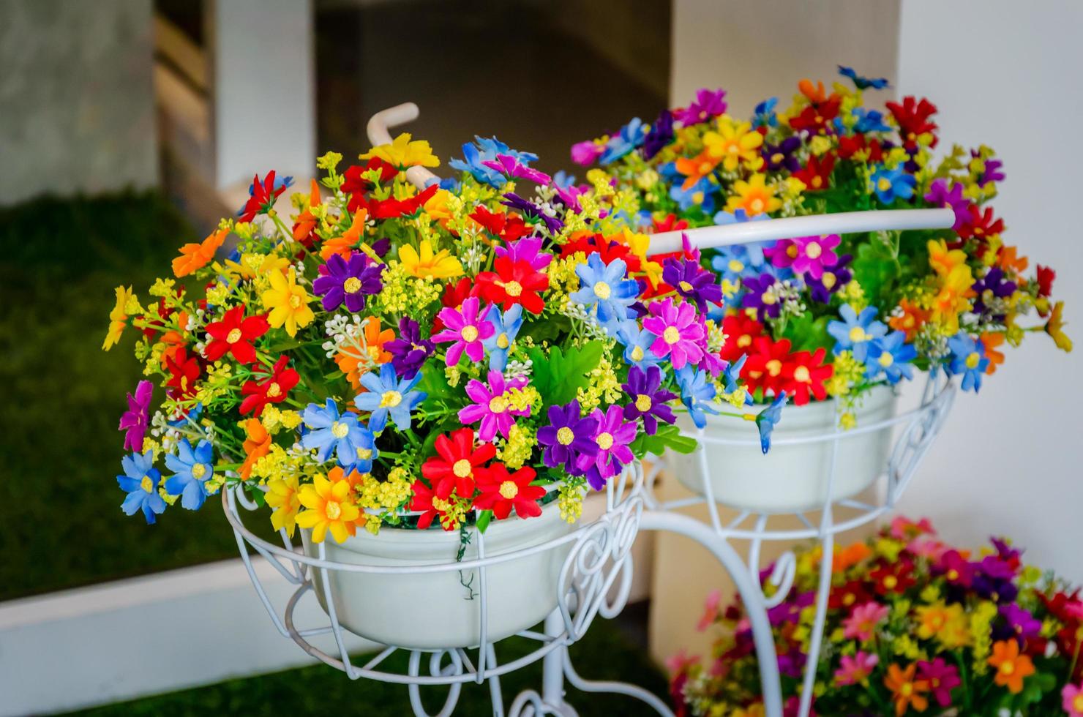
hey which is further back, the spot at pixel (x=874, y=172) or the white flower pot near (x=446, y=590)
The spot at pixel (x=874, y=172).
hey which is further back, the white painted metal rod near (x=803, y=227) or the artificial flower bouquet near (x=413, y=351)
The white painted metal rod.
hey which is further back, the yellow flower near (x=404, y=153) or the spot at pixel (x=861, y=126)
The spot at pixel (x=861, y=126).
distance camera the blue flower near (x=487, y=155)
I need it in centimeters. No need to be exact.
106 centimeters.
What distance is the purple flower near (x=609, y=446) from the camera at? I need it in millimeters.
961 millimeters.
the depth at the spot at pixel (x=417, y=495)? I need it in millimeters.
956 millimeters.
